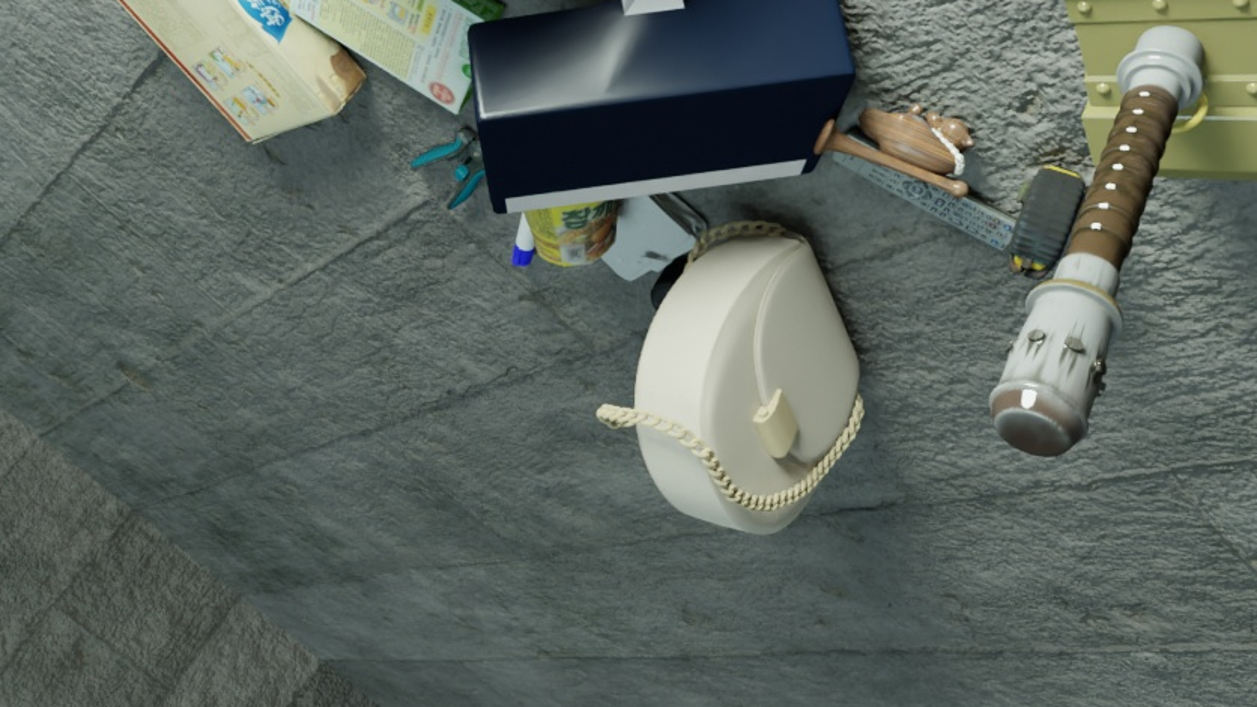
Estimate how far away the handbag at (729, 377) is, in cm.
106.5
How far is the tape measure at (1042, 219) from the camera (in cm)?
88.3
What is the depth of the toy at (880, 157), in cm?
90.2
